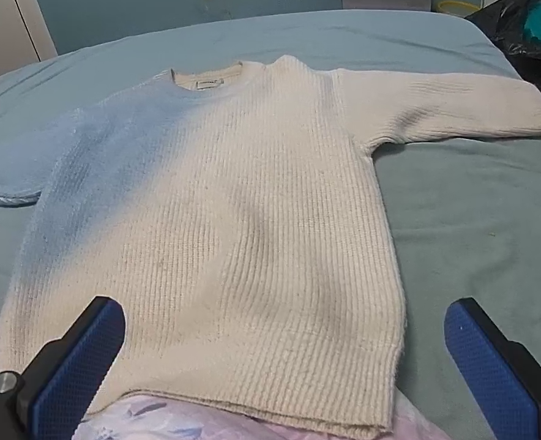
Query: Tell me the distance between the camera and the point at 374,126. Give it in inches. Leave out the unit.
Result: 17.8
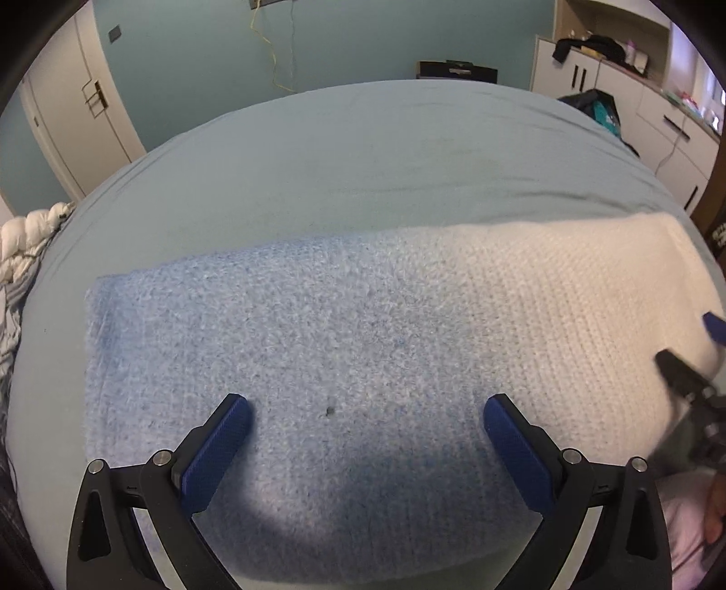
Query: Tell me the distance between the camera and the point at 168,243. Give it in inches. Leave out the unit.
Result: 9.7
